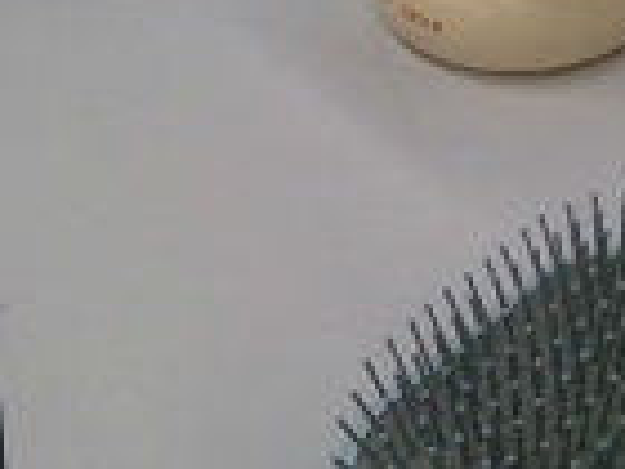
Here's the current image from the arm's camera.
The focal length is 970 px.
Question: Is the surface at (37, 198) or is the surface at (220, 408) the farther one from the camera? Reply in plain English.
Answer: The surface at (37, 198) sits farther back.

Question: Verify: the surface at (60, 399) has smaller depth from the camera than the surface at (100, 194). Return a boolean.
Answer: true

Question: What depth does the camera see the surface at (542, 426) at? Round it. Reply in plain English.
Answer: Close to 19 cm.

